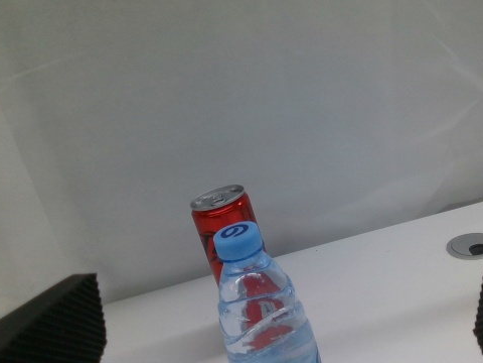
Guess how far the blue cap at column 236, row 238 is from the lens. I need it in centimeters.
Somewhere near 29.5 centimeters.
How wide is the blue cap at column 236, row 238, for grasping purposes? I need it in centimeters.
Around 3.0 centimeters, I'd say.
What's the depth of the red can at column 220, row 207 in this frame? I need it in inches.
The camera is 16.3 inches from the red can at column 220, row 207.
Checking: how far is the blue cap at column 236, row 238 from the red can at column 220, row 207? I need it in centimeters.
About 12.4 centimeters, straight-line.
